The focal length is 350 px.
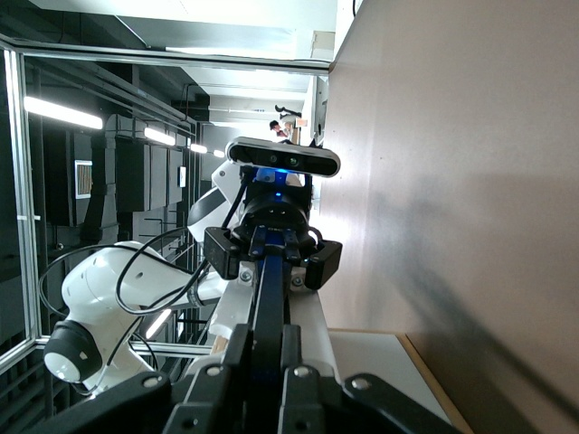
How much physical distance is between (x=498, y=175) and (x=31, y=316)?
1797 millimetres

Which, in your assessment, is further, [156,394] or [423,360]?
[423,360]

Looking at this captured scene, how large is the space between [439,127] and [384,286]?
23.6 cm

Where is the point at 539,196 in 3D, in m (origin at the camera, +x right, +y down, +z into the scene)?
(0.144, -0.013, 0.202)

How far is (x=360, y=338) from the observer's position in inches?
15.75

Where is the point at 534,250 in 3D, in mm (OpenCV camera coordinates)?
(142, 19, 204)

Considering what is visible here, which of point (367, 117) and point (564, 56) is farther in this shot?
point (367, 117)

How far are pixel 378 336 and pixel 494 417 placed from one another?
0.180 meters

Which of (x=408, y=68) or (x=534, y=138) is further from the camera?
(x=408, y=68)

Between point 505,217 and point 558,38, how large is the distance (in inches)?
4.23

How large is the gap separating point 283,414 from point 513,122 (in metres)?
0.234

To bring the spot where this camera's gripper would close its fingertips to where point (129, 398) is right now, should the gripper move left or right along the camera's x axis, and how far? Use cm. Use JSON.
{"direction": "left", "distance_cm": 3.7}

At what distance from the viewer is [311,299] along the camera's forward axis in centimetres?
23.1

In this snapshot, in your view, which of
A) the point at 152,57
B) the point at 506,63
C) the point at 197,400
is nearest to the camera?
the point at 197,400

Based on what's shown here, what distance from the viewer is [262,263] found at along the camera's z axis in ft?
0.742

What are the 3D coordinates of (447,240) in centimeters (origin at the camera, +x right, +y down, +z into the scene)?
(14.0, 1.9, 31.3)

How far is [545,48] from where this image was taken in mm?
205

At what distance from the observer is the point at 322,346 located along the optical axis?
181mm

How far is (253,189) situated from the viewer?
312 millimetres

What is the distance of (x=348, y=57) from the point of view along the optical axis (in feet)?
3.002

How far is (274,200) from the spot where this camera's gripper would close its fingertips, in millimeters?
151

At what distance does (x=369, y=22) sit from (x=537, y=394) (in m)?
0.696

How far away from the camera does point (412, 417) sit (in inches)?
3.73

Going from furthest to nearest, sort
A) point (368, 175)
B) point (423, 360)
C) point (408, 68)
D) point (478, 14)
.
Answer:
point (368, 175), point (408, 68), point (423, 360), point (478, 14)

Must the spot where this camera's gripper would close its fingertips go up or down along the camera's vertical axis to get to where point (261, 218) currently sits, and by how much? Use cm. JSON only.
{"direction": "up", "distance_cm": 6.0}

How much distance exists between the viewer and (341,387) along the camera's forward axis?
0.374ft

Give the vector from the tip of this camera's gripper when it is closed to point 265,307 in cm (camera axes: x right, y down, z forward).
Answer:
(-0.1, -1.8, -0.1)
